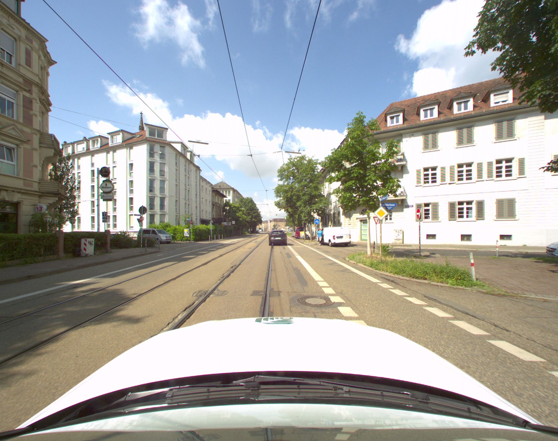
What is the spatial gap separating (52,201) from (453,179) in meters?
33.0

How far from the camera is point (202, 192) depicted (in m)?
55.1

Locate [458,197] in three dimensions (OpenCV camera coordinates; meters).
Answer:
(15.91, -1.95, 21.44)

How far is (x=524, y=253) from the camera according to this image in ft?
47.6

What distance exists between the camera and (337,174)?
11.9m

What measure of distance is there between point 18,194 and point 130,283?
1565 centimetres

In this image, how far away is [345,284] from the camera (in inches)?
256

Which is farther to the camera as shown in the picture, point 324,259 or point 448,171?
point 448,171

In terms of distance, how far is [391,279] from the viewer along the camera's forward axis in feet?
24.3

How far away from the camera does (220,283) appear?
655 centimetres

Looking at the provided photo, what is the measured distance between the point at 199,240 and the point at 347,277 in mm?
30557

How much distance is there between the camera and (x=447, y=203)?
21.8m

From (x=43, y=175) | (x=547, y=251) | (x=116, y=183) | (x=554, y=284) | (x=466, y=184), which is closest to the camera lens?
(x=554, y=284)

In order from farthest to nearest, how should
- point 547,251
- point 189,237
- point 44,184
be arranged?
1. point 189,237
2. point 44,184
3. point 547,251

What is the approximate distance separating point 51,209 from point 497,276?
90.8 ft

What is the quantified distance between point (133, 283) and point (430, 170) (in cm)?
2517

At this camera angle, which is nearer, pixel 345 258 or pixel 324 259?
pixel 324 259

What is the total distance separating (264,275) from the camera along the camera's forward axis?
780 centimetres

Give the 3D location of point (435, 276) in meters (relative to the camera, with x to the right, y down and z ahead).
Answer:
(4.77, 1.69, 7.27)

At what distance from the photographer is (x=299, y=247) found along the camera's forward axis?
1948cm

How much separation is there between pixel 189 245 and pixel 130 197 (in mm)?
18327

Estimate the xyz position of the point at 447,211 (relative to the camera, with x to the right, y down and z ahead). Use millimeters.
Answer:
(15177, -737, 21758)

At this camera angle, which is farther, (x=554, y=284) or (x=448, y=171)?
(x=448, y=171)
